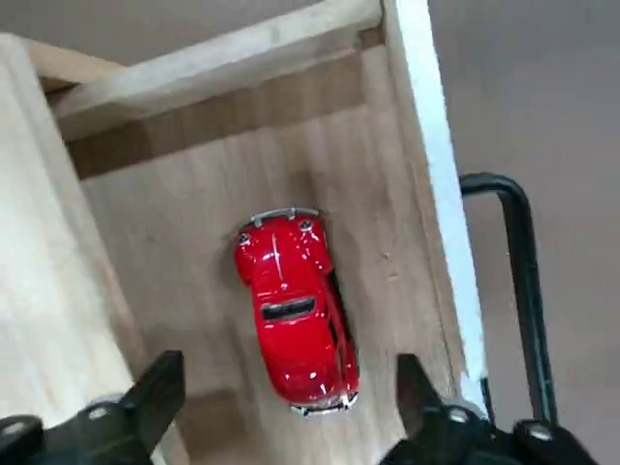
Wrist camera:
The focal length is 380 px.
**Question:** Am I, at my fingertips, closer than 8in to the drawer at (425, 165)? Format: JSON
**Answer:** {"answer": true}

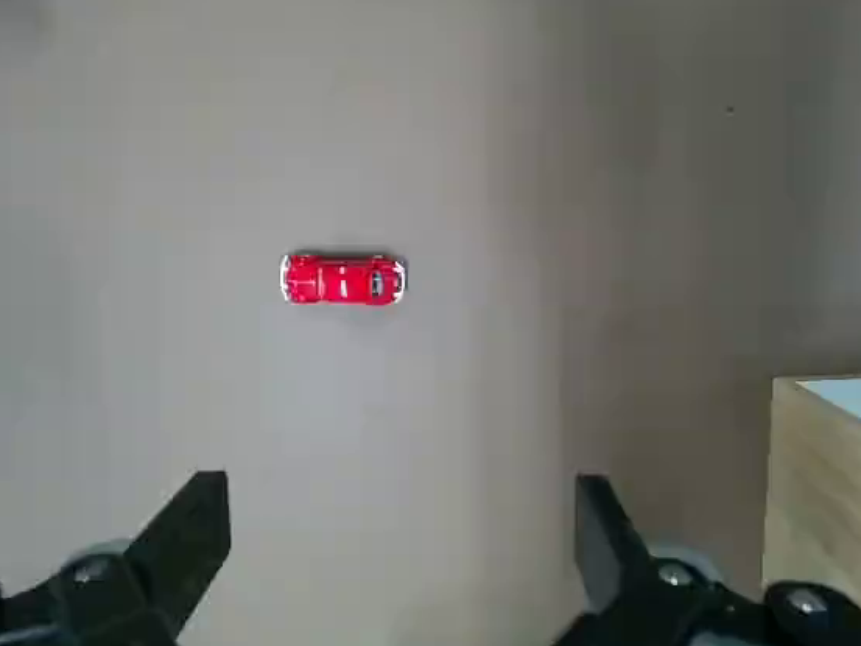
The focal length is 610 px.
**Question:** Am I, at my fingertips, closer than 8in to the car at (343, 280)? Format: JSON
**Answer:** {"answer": false}

